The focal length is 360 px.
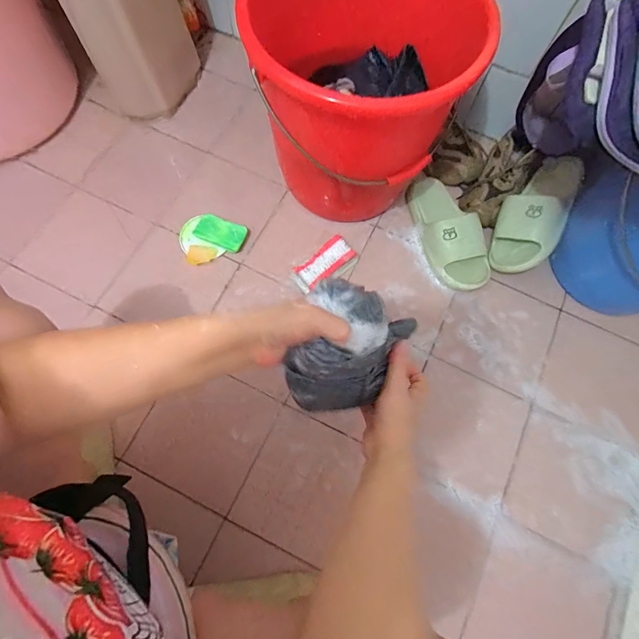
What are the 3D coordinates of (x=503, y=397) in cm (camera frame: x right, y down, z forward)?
(32.8, 13.9, 64.1)

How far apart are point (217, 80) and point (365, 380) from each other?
0.820m

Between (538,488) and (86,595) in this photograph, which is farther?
(538,488)

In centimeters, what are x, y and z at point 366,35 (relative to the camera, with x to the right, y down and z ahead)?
(8.4, -50.3, 63.5)

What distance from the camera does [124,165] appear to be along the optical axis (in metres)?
0.765

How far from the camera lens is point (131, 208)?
734 millimetres

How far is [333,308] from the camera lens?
0.329 metres

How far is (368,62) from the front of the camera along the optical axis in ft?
2.178

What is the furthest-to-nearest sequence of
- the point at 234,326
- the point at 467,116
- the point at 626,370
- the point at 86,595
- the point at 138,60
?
the point at 467,116 → the point at 138,60 → the point at 626,370 → the point at 234,326 → the point at 86,595

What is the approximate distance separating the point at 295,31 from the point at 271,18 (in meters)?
0.044

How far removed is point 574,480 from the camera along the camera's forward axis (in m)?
0.611

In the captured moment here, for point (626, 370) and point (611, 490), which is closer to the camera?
point (611, 490)

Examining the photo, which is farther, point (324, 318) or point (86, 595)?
point (324, 318)

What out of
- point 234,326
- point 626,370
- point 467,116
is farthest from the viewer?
point 467,116

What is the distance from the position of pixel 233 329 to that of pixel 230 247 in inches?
16.39

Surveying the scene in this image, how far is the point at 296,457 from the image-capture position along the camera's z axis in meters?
0.610

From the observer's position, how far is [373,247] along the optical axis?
72.2 centimetres

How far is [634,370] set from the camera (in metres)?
0.657

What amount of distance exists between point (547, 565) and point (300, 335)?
1.894 feet

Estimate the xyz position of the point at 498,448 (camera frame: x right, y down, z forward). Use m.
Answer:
(0.306, 0.220, 0.613)

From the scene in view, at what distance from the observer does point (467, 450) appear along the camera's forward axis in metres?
0.616

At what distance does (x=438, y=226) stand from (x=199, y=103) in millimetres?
605

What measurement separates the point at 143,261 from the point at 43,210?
25.0 centimetres
